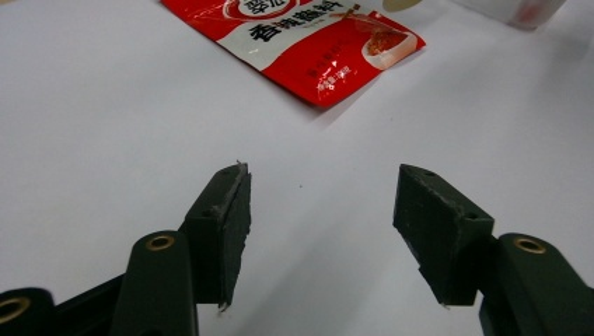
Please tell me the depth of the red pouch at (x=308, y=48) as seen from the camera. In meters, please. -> 0.252
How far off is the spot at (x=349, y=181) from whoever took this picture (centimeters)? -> 19.7
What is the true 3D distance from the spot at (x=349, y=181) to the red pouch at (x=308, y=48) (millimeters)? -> 124
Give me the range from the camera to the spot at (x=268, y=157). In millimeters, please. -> 203
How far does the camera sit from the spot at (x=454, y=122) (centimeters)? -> 23.9
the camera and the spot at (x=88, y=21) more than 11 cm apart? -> yes
